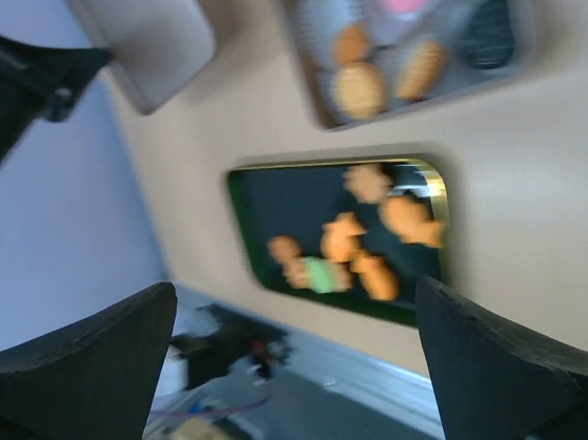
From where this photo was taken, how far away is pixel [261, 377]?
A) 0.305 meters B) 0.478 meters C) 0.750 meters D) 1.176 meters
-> C
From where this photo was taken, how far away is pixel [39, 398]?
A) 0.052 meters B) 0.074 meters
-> B
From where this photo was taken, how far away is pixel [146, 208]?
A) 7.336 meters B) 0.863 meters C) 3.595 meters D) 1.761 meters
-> B
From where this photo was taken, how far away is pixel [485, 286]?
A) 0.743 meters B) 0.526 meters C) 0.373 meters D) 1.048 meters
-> C
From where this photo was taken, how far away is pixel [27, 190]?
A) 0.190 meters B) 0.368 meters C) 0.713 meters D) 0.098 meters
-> C
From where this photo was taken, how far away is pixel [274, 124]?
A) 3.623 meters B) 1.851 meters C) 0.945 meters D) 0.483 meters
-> D
